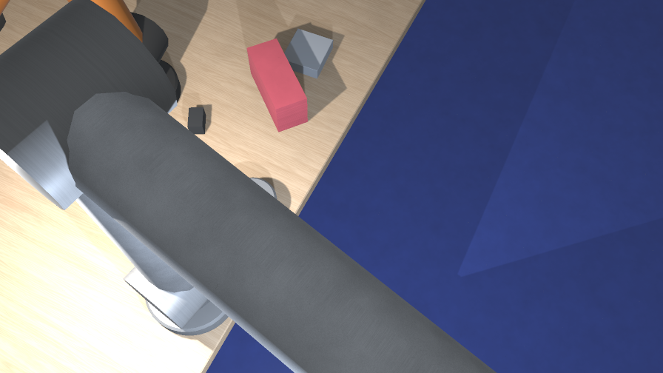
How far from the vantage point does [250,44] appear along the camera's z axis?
113.7 centimetres

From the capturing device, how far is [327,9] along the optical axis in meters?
1.18

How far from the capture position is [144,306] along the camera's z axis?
898 mm

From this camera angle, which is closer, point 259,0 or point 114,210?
point 114,210

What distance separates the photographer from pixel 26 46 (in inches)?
15.40

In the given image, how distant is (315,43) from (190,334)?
1.948ft

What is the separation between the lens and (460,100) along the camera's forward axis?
192.5cm

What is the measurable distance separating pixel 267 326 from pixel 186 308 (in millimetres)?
454

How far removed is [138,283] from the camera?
761mm

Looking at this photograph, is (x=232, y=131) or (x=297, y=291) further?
(x=232, y=131)

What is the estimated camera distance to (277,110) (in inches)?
38.79

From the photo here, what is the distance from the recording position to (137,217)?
37.8 centimetres

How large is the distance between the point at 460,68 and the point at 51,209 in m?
1.46

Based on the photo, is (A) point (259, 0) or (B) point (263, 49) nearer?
(B) point (263, 49)

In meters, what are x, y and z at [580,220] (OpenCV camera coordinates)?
(0.767, 0.106, 1.736)

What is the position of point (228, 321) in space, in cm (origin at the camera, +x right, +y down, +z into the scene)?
(-16.3, 21.3, 89.1)

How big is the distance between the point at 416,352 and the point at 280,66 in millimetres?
760

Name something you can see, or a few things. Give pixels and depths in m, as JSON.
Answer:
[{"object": "box", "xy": [308, 52], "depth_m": 1.099}, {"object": "block", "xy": [277, 85], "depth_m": 1.002}]
